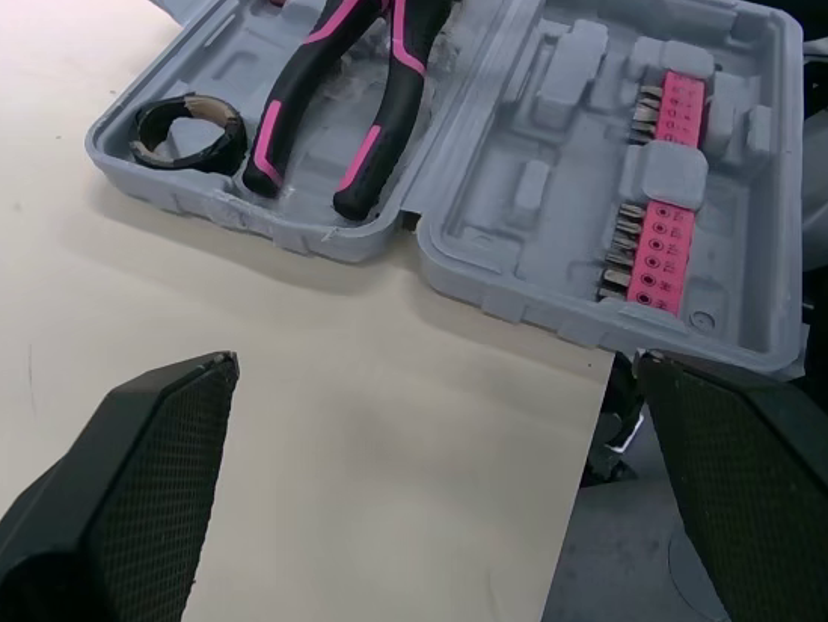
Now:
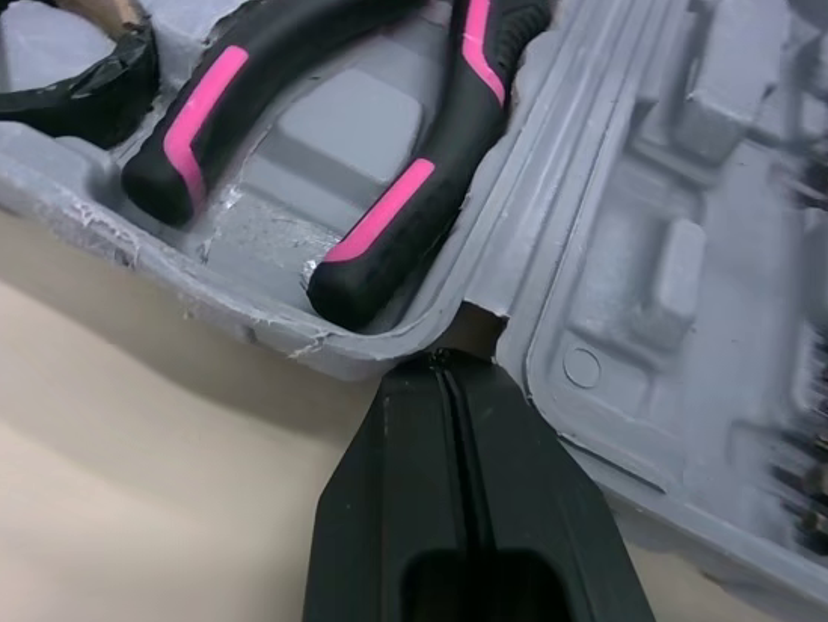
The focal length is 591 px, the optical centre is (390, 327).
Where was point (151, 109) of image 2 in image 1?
[245, 157]
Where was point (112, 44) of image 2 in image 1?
[223, 129]
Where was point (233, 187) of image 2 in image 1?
[290, 186]
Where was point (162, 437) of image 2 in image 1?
[271, 295]
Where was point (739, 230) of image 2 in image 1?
[569, 162]
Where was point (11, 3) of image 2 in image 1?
[173, 120]
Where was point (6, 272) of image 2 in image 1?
[191, 238]
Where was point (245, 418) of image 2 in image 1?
[308, 283]
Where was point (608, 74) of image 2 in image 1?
[485, 94]
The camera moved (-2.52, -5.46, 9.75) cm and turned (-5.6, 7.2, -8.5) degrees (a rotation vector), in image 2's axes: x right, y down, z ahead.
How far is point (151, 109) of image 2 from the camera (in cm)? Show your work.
Match in image 1: (245, 157)
Lens distortion: small
Corrected for the turn = (245, 157) rotated by (5.6, -7.2, 8.5) degrees = (190, 58)
Shift in y = 58 - 109 = -51 px
Pixels from centre = 58 - 327 = -269 px
Depth = (focal length * move down - pixels from centre * move ahead) / shift = (591 * (-5.46) - (-269) * 9.75) / (-51) = (-3226.86 - (-2622.75)) / (-51) = -604.11 / (-51) = 11.8 cm
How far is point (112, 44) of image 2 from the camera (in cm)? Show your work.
Match in image 1: (223, 129)
Lens distortion: small
Corrected for the turn = (223, 129) rotated by (5.6, -7.2, 8.5) degrees = (170, 22)
Shift in x = 170 - 112 = 58 px
Pixels from centre = 170 - 390 = -220 px
Depth = (focal length * move right - pixels from centre * move ahead) / shift = (591 * (-2.52) - (-220) * 9.75) / 58 = (-1489.32 - (-2145)) / 58 = 655.68 / 58 = 11.3 cm
